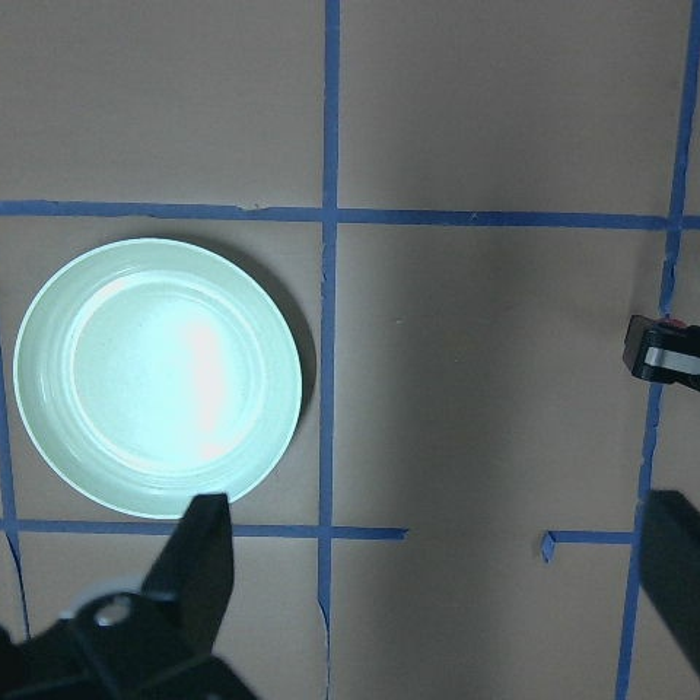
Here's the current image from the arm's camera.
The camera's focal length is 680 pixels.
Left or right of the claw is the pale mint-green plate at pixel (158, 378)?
left

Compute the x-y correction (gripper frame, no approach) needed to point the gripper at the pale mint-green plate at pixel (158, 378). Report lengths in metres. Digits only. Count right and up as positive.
[-0.182, -0.052]

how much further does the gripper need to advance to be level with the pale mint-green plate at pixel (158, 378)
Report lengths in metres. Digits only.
0.323

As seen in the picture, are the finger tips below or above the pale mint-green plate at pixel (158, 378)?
below

